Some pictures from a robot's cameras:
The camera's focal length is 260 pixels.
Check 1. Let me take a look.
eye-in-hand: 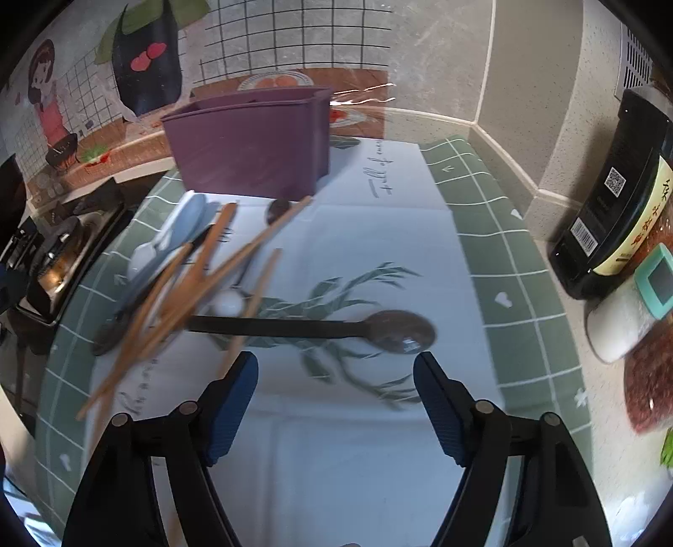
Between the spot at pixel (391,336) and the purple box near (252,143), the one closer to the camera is the spot at pixel (391,336).
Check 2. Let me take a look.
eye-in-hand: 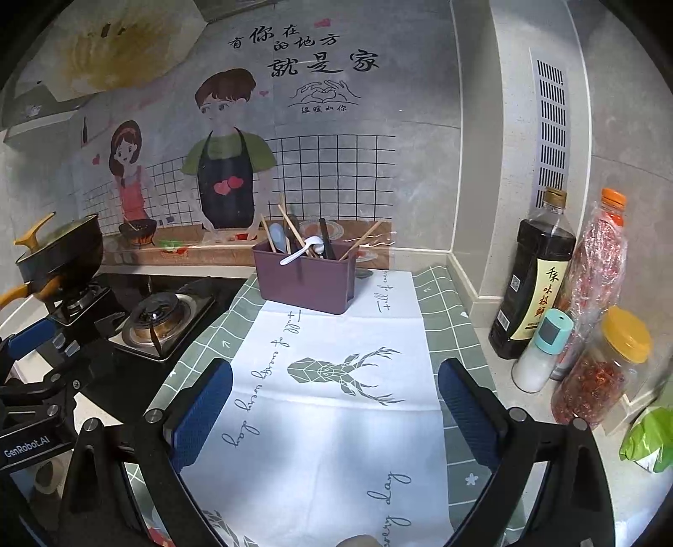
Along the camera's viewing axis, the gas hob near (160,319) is 39cm out.
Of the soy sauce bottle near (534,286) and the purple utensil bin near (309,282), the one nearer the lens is the soy sauce bottle.
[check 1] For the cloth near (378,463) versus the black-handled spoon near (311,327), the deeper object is the black-handled spoon.
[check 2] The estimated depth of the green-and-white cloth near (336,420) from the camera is 27cm.
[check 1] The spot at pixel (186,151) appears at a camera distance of 22cm.
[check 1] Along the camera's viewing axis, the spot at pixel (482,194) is 24cm out.
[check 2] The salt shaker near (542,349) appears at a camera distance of 25cm.
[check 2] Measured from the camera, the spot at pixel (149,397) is 28cm away.
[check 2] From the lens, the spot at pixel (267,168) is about 53cm away.
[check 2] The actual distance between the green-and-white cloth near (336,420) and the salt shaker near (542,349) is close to 28cm.
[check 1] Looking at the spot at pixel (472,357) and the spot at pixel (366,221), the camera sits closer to the spot at pixel (472,357).
